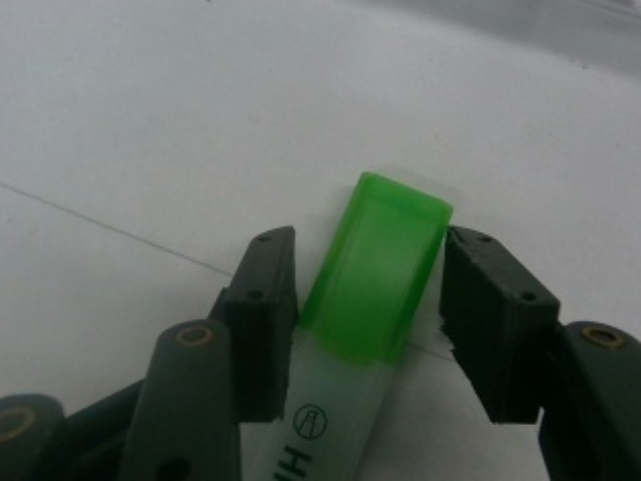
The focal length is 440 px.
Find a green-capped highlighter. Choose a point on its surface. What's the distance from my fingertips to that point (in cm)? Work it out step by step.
Where the fingertips would meet: at (365, 263), depth ≈ 11.2 cm
Green-capped highlighter: at (350, 334), depth ≈ 9.3 cm
Forward = object depth − fingertip depth = 9.3 − 11.2 = -1.9 cm
Right of the fingertips ≈ -0.5 cm
Down from the fingertips ≈ 1.4 cm
Distance = √(forward² + right² + down²) = √((-1.9)² + (-0.5)² + 1.4²) = 2.4 cm
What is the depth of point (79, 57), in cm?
11.9
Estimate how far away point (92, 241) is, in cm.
11.1
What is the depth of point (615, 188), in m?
0.114
